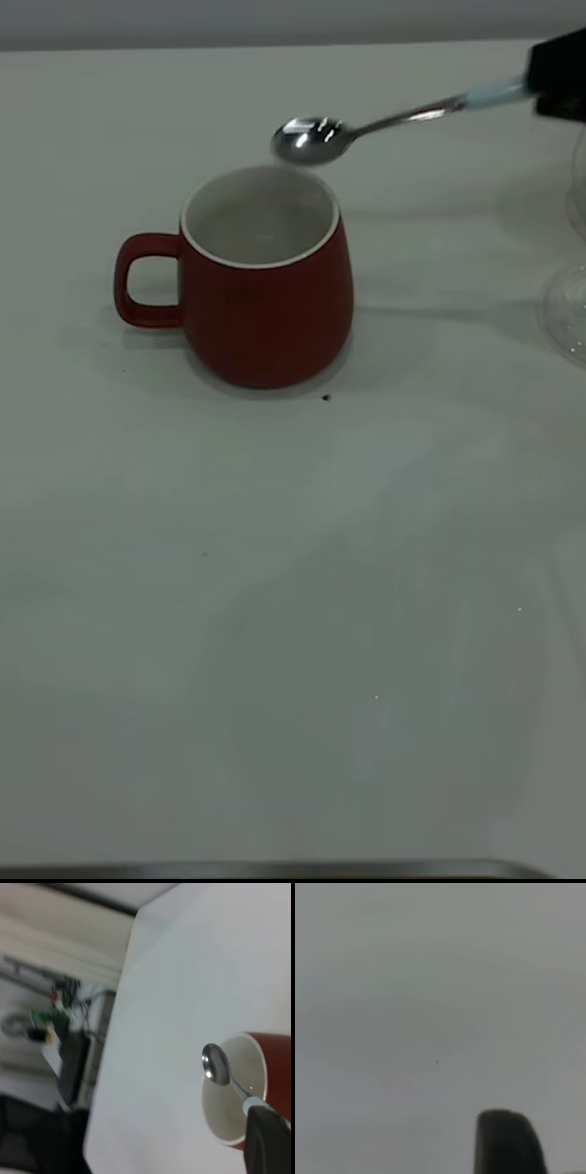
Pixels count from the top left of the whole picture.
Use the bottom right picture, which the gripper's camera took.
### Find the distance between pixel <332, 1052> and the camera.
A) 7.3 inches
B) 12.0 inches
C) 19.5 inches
C)

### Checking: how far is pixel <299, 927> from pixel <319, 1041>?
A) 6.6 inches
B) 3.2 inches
B)

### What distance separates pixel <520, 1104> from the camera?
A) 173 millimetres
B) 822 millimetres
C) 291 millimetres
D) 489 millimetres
D)

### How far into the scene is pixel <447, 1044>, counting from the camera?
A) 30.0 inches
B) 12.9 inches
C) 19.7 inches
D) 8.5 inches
C)

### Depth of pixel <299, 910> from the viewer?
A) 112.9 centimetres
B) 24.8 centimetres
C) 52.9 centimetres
C)

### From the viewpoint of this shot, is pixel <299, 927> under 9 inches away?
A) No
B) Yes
A)

